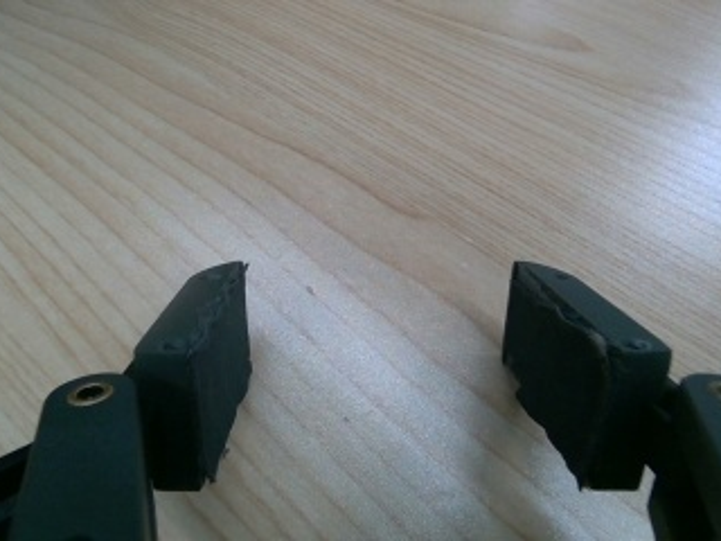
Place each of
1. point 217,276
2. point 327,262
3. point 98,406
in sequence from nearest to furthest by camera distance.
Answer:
point 98,406 → point 217,276 → point 327,262

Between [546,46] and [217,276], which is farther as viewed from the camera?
[546,46]

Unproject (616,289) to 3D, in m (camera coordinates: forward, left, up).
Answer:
(0.119, -0.060, -0.005)

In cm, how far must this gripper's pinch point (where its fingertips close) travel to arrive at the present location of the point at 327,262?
1.8

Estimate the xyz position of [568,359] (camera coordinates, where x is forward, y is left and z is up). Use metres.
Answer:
(0.076, -0.031, -0.014)

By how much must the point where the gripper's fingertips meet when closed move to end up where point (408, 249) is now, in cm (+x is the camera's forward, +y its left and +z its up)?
(1.1, -0.9, 1.4)

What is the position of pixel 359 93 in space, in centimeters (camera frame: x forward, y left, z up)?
(15.0, 0.1, 5.4)

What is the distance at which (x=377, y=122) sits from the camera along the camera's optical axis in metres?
0.14

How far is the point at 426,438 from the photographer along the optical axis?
0.10m

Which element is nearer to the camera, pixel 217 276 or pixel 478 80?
pixel 217 276

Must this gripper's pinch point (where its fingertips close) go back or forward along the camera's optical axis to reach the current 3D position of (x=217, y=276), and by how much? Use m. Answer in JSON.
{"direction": "back", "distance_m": 0.028}

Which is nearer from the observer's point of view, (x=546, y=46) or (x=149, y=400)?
(x=149, y=400)

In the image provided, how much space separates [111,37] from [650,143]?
175mm

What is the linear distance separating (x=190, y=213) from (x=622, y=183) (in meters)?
0.12

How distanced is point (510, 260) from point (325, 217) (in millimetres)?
48

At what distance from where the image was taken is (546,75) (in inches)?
6.11

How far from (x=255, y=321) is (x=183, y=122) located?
0.230ft

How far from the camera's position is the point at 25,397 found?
0.10 m

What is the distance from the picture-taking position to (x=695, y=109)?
149mm

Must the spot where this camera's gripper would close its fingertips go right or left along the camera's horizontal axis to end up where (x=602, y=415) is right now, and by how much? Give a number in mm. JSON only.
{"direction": "right", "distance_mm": 30}

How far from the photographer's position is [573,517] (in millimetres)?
94

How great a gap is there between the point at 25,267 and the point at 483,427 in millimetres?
117

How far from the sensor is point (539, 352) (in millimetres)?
84

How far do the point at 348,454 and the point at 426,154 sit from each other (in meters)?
0.08

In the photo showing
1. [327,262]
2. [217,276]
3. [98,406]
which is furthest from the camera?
[327,262]

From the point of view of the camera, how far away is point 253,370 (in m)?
0.11

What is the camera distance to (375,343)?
11.1cm
